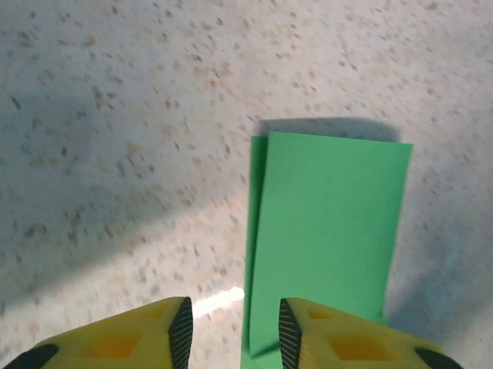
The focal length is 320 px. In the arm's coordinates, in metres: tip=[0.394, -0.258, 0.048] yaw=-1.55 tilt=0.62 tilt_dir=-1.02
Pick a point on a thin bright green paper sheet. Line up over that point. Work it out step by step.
Thin bright green paper sheet: pixel (326, 196)
Spot straight below the gripper: (186, 270)
Offset right in the image ~ 0.073 m
Offset up in the image ~ 0.022 m
Image right, in the arm's axes = (cos(yaw), sin(yaw)) = (cos(-1.55), sin(-1.55)) = (0.021, -1.000)
Image up, in the arm's axes = (-sin(yaw), cos(yaw)) = (1.000, 0.021)
Move = offset right * image right + offset up * image up = 0.073 * (0.021, -1.000) + 0.022 * (1.000, 0.021) = (0.024, -0.073) m
Target = tip + move = (0.394, -0.258) + (0.024, -0.073) = (0.418, -0.331) m
Distance to move = sqrt(0.024**2 + (-0.073)**2) = 0.077 m
Lined up already (within 0.02 m)? 0.077 >= 0.02, so no
